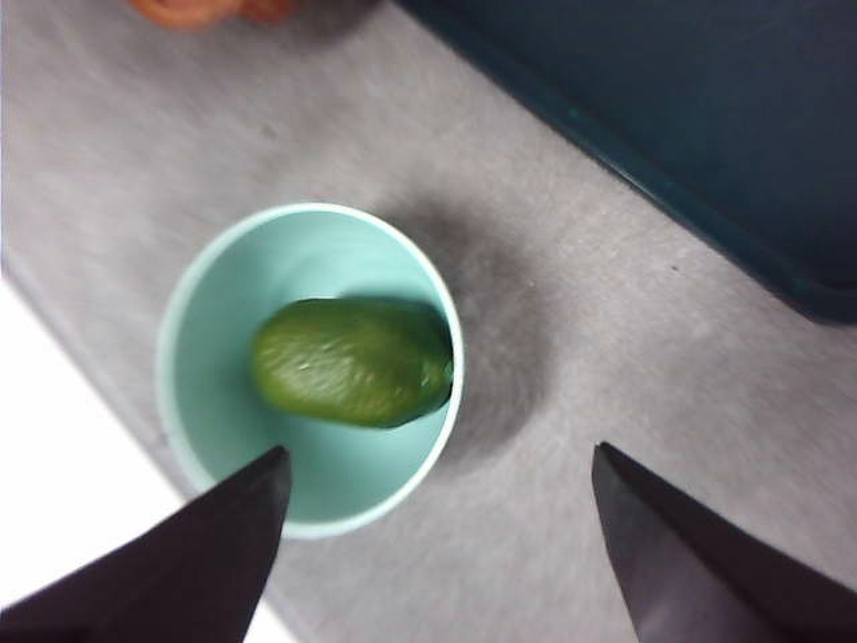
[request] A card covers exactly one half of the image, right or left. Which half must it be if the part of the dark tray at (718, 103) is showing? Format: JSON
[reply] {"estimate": "left"}
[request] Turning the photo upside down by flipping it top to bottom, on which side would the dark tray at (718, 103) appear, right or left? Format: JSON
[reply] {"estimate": "right"}
